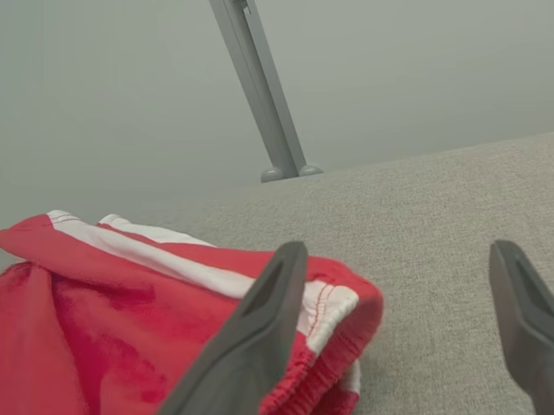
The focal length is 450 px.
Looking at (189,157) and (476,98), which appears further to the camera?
(189,157)

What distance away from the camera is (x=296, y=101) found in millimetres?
670

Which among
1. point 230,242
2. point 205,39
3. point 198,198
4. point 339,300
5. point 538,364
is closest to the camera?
point 538,364

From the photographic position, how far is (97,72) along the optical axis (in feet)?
2.389

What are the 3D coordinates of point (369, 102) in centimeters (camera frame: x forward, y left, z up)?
(64.3, -13.2, 15.3)

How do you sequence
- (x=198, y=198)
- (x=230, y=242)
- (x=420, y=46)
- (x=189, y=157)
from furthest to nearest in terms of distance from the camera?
(x=189, y=157) > (x=420, y=46) > (x=198, y=198) > (x=230, y=242)

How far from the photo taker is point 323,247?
279 millimetres

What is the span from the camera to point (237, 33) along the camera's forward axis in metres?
0.655

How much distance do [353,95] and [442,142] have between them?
0.152 m

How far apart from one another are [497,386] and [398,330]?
0.051m

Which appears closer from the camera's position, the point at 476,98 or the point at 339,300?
the point at 339,300

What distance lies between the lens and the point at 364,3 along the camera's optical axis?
0.575 metres

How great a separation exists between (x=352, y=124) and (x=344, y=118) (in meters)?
0.014

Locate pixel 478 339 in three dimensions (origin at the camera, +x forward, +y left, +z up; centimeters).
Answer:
(18.0, -8.6, -5.8)

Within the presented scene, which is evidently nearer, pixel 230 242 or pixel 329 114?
pixel 230 242

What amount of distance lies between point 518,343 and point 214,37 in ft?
2.151

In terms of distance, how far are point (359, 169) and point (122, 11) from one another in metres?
0.460

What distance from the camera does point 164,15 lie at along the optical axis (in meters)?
0.663

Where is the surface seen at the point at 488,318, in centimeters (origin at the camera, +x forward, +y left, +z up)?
(18.8, -9.5, -5.1)

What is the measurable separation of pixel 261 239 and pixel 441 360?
160mm

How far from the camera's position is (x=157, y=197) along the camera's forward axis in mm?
826

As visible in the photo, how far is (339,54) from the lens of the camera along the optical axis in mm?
618

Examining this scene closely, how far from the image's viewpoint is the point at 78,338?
230mm
